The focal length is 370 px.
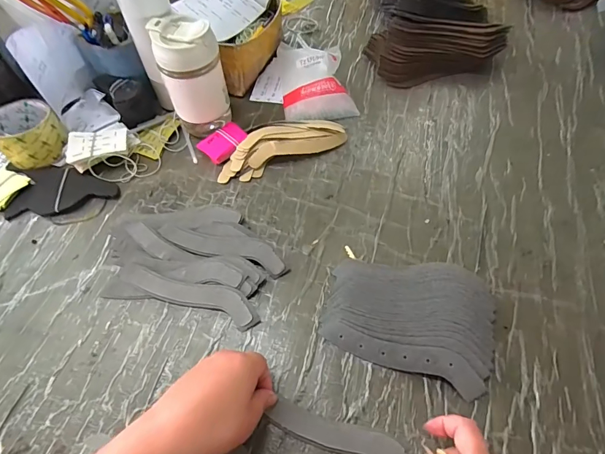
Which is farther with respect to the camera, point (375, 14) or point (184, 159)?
point (375, 14)

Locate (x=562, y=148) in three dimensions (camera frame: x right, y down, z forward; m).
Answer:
(0.383, -0.115, 0.550)

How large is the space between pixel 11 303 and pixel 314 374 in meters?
0.362

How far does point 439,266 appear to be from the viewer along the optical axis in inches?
17.41

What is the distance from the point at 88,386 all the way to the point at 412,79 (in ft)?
2.084

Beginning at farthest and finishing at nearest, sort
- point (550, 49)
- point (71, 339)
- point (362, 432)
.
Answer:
point (550, 49)
point (71, 339)
point (362, 432)

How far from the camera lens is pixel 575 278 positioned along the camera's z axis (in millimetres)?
437

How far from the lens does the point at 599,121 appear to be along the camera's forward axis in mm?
577

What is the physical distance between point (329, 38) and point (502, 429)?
2.225ft

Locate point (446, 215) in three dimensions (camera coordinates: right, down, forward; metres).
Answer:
(0.190, -0.016, 0.495)

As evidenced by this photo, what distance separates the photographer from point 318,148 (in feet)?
1.821

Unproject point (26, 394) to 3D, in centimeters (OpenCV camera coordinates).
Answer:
(-28.4, 17.3, 38.5)

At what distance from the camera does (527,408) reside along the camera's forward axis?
363 mm

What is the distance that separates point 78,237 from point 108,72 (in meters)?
0.265

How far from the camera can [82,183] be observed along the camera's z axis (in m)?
0.530

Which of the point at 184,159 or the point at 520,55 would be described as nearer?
the point at 184,159

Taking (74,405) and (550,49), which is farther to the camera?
(550,49)

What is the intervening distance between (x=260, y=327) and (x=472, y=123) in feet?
1.474

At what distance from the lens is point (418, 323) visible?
0.391 meters

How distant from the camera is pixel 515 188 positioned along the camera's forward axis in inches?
20.23

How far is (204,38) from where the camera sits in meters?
0.470

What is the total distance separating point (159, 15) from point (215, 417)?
0.486 meters

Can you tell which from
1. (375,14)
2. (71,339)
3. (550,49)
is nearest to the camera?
(71,339)
